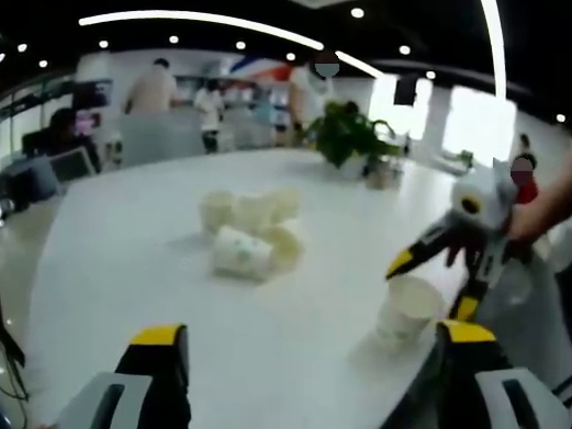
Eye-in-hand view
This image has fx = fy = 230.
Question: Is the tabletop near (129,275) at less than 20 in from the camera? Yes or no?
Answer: yes

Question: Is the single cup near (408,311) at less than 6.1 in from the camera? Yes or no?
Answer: no

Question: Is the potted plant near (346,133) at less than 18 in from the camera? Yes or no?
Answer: no

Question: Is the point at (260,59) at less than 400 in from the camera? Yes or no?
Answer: yes

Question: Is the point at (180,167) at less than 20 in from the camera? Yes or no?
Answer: no

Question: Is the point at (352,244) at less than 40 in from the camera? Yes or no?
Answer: yes

